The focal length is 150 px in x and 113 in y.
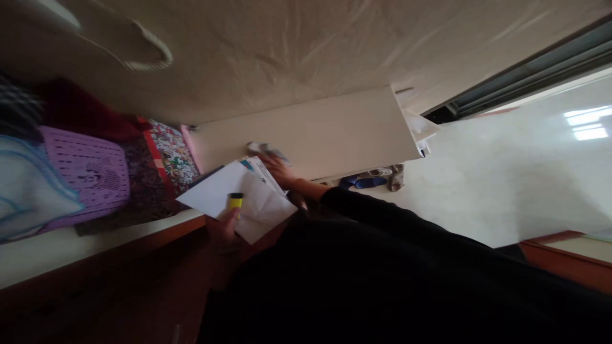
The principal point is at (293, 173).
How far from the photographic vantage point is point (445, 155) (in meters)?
1.600

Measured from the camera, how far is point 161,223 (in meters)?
0.484

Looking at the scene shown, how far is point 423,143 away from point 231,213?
0.943 metres

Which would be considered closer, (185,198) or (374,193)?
(185,198)

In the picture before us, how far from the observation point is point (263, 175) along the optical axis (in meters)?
0.362

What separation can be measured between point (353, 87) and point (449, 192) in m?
2.119

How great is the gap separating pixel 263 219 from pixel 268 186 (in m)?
0.101

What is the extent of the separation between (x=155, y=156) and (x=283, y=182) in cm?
30.6

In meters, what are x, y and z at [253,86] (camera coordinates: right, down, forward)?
(-0.096, -0.278, 0.356)

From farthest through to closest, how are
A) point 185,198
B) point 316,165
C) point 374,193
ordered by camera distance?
1. point 374,193
2. point 316,165
3. point 185,198

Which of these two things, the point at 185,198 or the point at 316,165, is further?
the point at 316,165

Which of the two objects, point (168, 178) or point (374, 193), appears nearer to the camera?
point (168, 178)

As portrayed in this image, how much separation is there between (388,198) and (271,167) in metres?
1.396

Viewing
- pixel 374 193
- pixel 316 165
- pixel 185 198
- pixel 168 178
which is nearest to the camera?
pixel 185 198

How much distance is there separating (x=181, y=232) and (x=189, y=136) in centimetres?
49.8

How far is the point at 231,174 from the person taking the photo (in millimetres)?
325

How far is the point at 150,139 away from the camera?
0.339m

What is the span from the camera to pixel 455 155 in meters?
1.602

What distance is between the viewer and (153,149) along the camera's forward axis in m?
0.337

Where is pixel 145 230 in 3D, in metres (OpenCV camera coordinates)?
(-0.460, 0.233, 0.461)

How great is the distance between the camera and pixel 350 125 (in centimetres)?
71.1

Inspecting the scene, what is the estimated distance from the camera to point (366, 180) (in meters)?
1.372

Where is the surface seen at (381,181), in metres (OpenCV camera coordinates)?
(0.844, 0.104, 1.422)
